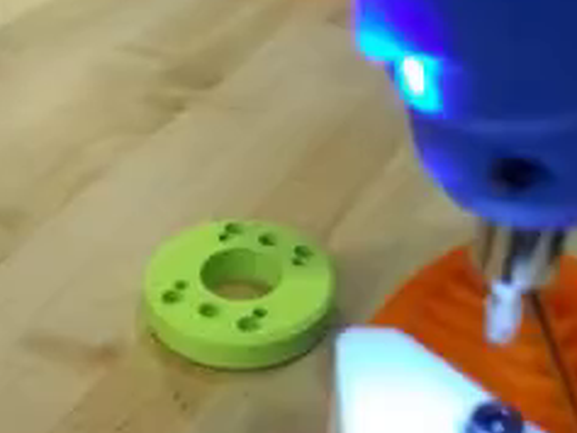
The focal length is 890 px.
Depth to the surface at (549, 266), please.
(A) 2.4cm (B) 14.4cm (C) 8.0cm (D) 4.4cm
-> B
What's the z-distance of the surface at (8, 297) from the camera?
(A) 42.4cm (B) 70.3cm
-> A
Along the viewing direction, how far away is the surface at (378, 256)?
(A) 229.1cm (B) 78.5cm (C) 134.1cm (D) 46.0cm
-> D
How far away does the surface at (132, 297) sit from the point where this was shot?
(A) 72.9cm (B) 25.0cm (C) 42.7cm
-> C
